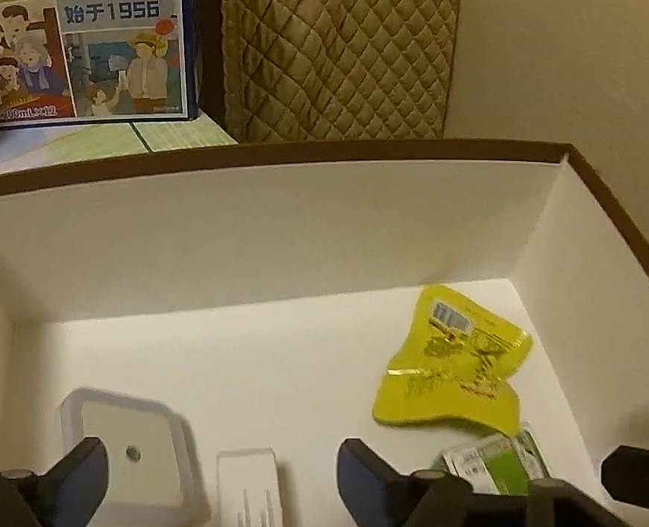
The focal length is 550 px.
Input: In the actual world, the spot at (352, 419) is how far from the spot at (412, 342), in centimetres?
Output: 6.2
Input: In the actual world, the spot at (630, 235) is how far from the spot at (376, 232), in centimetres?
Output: 14.5
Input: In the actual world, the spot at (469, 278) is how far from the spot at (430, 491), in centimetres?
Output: 29.0
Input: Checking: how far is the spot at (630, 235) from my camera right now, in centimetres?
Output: 26.5
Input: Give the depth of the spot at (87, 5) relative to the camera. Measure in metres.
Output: 0.373
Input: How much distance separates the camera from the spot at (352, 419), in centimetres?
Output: 29.8
